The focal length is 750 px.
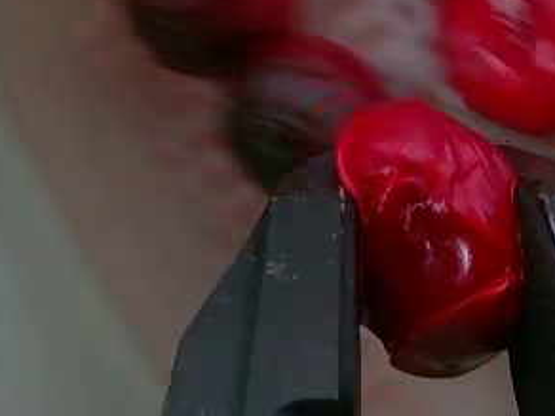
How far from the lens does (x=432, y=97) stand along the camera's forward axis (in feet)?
0.441

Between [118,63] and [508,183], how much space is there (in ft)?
0.277

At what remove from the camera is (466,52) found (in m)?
0.120

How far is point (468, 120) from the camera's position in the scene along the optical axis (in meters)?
0.132

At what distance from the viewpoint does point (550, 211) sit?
0.072 meters

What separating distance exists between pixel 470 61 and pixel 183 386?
3.10 inches

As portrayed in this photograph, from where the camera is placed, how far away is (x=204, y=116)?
138 millimetres

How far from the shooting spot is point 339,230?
7.3cm

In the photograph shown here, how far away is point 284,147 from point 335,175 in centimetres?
3.8

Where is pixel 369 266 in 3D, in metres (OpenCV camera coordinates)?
(0.010, 0.006, 0.081)

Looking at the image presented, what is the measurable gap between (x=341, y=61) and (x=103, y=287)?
2.31 inches

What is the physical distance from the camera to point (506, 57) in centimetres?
11.7

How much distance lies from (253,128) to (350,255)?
0.055 metres

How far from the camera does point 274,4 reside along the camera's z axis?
128 millimetres

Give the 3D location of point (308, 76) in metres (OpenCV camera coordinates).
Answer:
(0.005, -0.021, 0.120)

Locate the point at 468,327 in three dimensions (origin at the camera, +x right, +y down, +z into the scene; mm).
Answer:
(20, 12, 77)

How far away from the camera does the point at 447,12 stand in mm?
123
